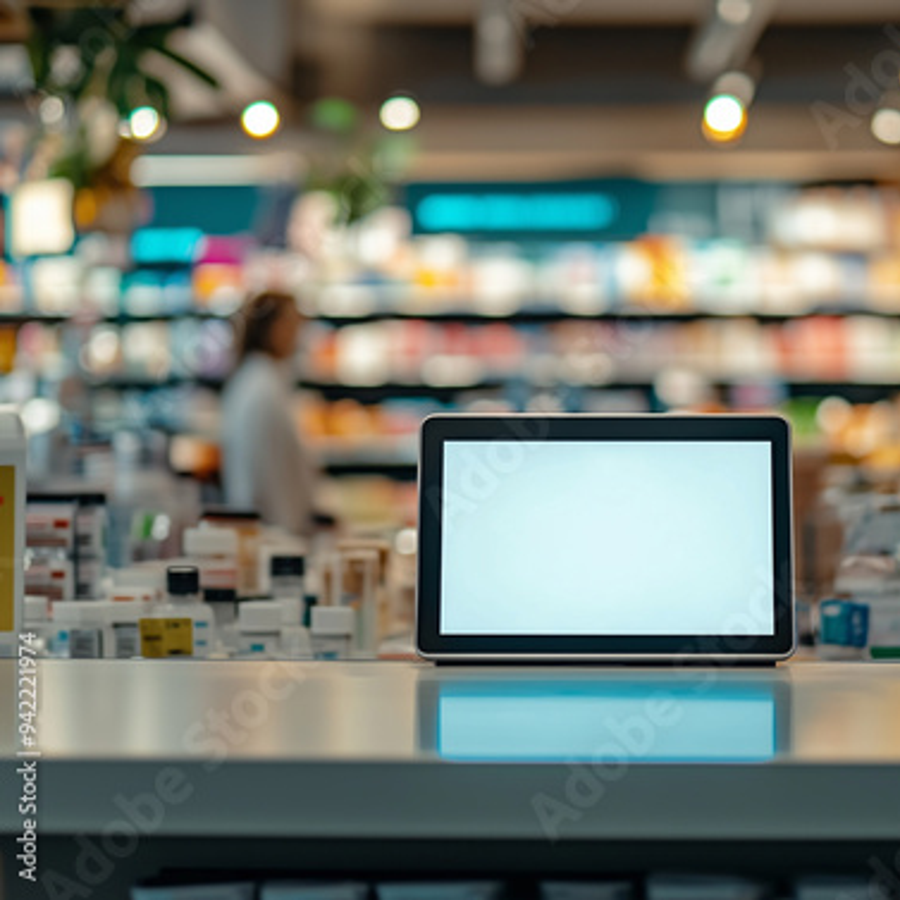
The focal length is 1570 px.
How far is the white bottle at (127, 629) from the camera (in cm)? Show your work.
Edges: (130, 597), (130, 658)
Real size: about 9.5 cm
Size in the image = 658 - 597 = 61 px
Depth = focal length * real size / size in the image = 1570 * 9.5 / 61 = 244.5 cm
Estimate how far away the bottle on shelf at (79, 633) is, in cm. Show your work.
Edges: (52, 624), (108, 624)
Real size: about 8.7 cm
Size in the image = 108 - 52 = 56 px
Depth = focal length * real size / size in the image = 1570 * 8.7 / 56 = 243.9 cm
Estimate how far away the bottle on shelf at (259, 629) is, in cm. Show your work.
Edges: (260, 601), (260, 656)
Real size: about 9.2 cm
Size in the image = 656 - 601 = 55 px
Depth = focal length * real size / size in the image = 1570 * 9.2 / 55 = 262.6 cm
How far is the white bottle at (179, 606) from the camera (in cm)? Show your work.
Edges: (169, 565), (200, 657)
Real size: about 15.7 cm
Size in the image = sqrt((200 - 169)^2 + (657 - 565)^2) = 97 px
Depth = focal length * real size / size in the image = 1570 * 15.7 / 97 = 254.1 cm
